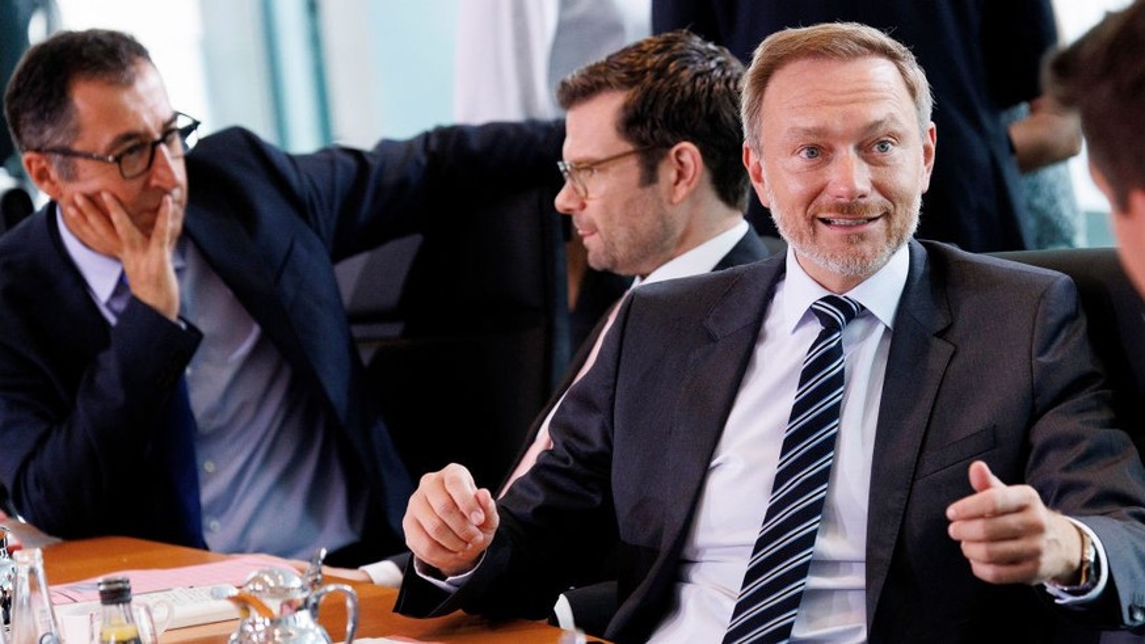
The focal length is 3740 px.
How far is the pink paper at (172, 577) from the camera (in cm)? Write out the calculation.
Endpoints: (50, 593), (288, 563)
True span ≈ 22.3 cm
Apparent span = sqrt((288 - 50)^2 + (593 - 563)^2) = 240 px
Depth = focal length * true span / apparent span = 3740 * 22.3 / 240 = 347.5 cm
